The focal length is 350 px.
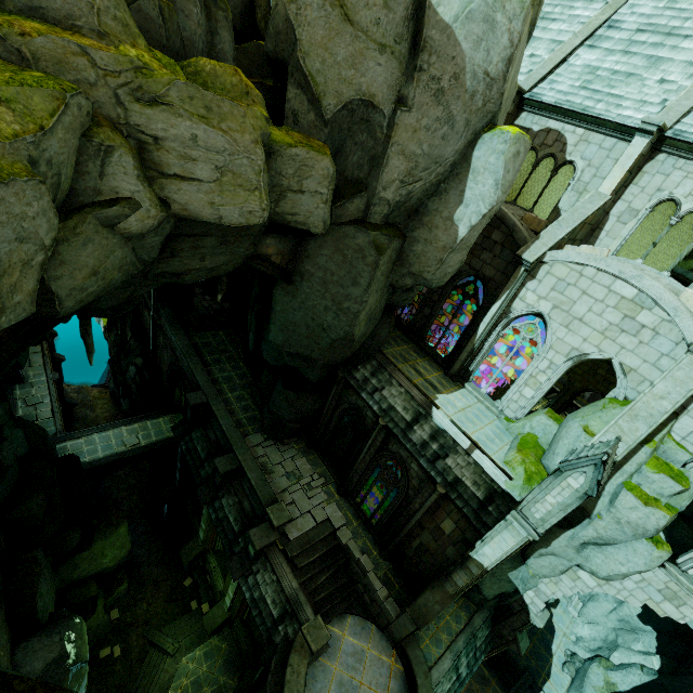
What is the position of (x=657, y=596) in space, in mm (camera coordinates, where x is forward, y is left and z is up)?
(12047, -10823, -8678)

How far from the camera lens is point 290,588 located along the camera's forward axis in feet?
48.4

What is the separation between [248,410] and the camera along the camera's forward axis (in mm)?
20797

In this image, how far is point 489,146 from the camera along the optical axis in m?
10.4

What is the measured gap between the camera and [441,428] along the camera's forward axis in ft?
47.2

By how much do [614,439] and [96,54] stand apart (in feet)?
47.7

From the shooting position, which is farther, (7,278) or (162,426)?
(162,426)

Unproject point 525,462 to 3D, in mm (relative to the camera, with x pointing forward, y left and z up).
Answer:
(12844, -6643, -4315)

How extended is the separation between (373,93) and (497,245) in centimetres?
791

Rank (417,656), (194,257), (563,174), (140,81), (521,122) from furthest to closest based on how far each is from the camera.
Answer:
1. (563,174)
2. (521,122)
3. (417,656)
4. (194,257)
5. (140,81)

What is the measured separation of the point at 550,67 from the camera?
15820 millimetres

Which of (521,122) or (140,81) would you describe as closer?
(140,81)

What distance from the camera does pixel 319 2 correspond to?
896cm

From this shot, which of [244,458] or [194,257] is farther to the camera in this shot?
[244,458]

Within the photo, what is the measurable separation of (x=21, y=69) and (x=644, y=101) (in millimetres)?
19574

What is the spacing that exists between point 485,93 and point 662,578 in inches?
656

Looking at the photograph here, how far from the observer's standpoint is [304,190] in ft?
33.0

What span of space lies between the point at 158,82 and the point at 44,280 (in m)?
4.62

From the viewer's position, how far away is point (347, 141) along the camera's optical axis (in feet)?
35.4

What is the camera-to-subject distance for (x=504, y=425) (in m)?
15.0

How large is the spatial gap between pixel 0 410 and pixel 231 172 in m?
10.9

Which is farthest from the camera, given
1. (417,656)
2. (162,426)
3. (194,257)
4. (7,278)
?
(162,426)

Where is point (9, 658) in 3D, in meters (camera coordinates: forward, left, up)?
(11.24, 10.94, -10.14)
